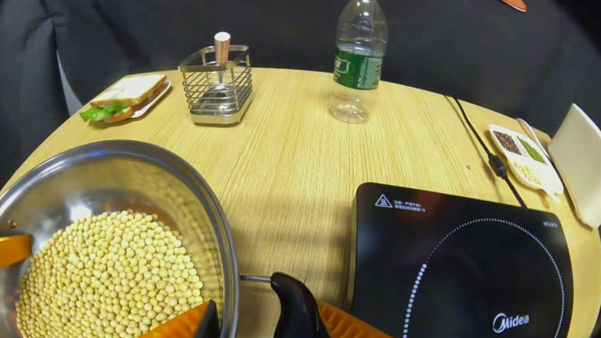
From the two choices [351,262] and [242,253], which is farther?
[242,253]

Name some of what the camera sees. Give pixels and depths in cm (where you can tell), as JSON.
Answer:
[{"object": "cooktop", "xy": [462, 262], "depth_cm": 15.8}, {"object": "rack", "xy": [218, 84]}]

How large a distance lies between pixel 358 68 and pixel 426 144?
0.157 meters

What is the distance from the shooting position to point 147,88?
1.230 ft

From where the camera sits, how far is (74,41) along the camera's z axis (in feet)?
1.344

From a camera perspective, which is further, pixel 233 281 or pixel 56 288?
pixel 56 288

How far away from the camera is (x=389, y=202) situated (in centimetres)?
19.9

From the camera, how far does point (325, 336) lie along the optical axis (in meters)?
0.095

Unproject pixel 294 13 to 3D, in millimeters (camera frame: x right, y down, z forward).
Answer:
(6, -364, 433)

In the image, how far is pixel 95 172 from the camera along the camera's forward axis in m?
0.174

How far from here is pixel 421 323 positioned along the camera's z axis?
0.401 feet

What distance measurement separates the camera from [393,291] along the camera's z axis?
5.52 inches

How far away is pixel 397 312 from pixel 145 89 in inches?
19.17

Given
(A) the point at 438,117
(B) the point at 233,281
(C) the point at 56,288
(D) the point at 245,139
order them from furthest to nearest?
1. (A) the point at 438,117
2. (D) the point at 245,139
3. (C) the point at 56,288
4. (B) the point at 233,281

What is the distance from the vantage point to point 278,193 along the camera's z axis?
265mm

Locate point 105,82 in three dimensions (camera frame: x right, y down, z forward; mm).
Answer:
(-560, -322, 562)

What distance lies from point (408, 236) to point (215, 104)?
0.303 meters

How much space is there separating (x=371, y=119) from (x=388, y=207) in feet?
0.754
